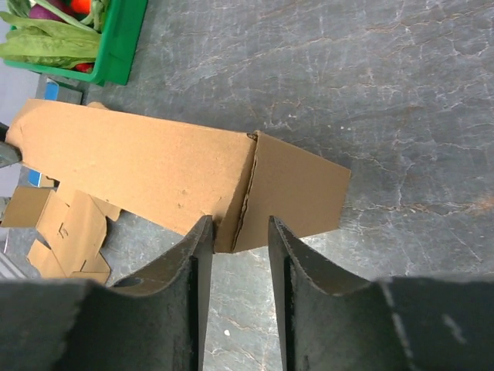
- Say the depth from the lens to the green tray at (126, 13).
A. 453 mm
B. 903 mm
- A
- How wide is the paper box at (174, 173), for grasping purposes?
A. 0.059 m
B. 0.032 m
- A
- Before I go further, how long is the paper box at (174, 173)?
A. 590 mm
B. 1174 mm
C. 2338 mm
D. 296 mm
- D
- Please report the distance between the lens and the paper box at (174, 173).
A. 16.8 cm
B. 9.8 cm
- A
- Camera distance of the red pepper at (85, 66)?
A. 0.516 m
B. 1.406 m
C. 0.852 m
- A
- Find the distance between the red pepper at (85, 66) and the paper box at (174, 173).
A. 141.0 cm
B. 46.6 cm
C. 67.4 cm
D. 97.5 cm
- B
